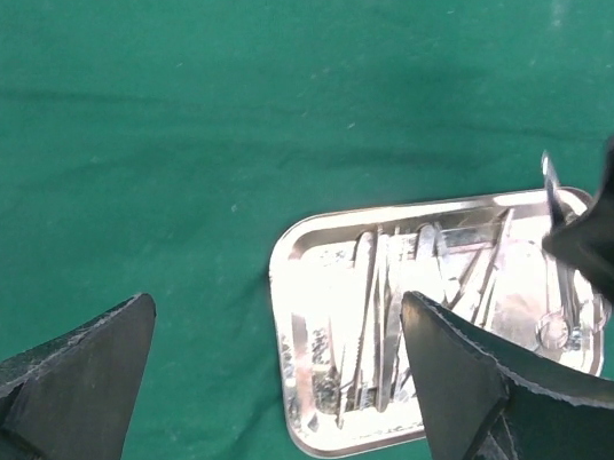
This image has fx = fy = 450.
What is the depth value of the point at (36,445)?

Maybe 7.9 cm.

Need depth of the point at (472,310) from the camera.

32.2 cm.

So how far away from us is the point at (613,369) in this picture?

Somewhere near 35.6 cm.

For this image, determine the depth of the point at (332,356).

Approximately 30.5 cm.

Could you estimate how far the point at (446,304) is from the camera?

Looks like 31.8 cm.

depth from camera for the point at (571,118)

I'd say 32.1 cm.

